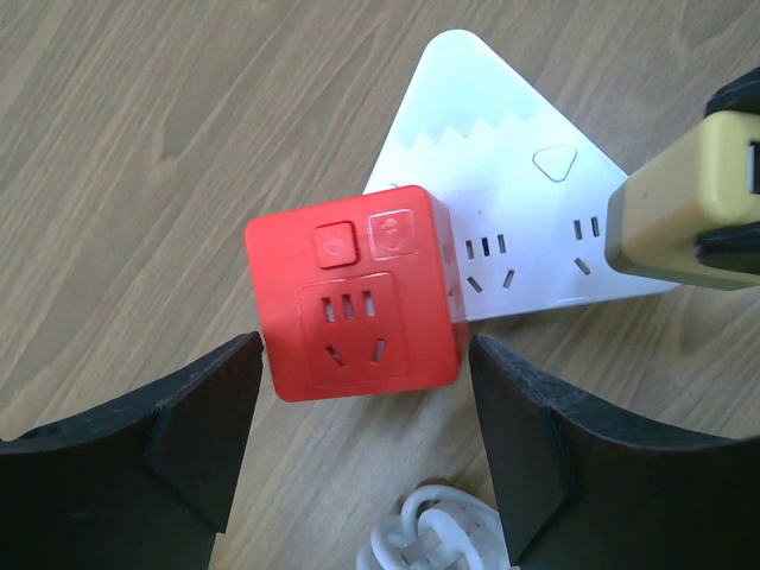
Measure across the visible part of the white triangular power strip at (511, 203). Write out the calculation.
Physical size ≈ 11.3 cm
Opposite edges: (410, 80), (591, 300)
Apparent size = sqrt((591 - 410)^2 + (300 - 80)^2) = 285 px
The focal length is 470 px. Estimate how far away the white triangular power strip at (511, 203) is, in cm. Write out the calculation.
Distance from the camera = focal length * physical size / apparent size = 470 * 11.3 / 285 = 18.6 cm
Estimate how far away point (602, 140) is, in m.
0.213
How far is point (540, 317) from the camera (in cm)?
21.1
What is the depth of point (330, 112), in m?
0.247
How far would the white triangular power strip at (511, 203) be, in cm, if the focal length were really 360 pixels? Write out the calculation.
Distance from the camera = focal length * physical size / apparent size = 360 * 11.3 / 285 = 14.3 cm
